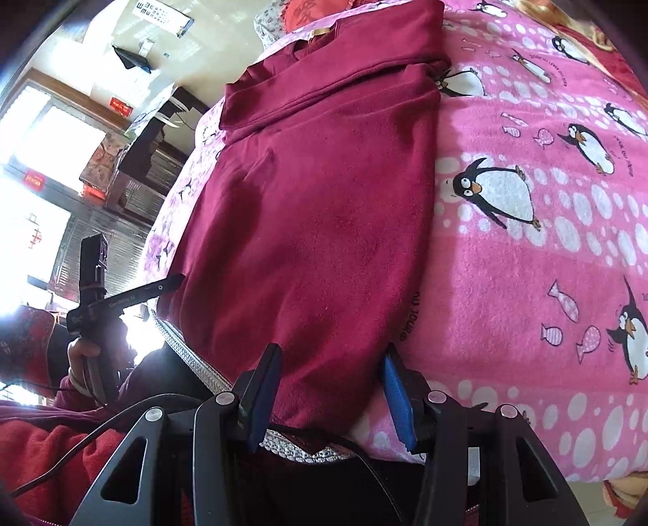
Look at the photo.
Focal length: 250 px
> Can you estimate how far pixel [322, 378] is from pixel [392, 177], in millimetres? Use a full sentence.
The distance of pixel [392, 177] from pixel [322, 378] is about 126 millimetres.
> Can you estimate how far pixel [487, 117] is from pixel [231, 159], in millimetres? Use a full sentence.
The distance of pixel [231, 159] from pixel [487, 117] is about 338 millimetres.
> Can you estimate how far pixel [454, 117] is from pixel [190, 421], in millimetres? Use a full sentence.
The distance of pixel [190, 421] from pixel [454, 117] is about 238 millimetres.
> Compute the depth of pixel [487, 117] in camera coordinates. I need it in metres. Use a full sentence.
From the viewpoint of this photo, pixel [487, 117] is 0.125 metres away.
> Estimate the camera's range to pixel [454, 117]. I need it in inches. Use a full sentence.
Along the camera's viewing axis, pixel [454, 117] is 5.5 inches out.
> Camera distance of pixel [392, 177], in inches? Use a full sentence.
Pixel [392, 177] appears at a camera distance of 5.6 inches.
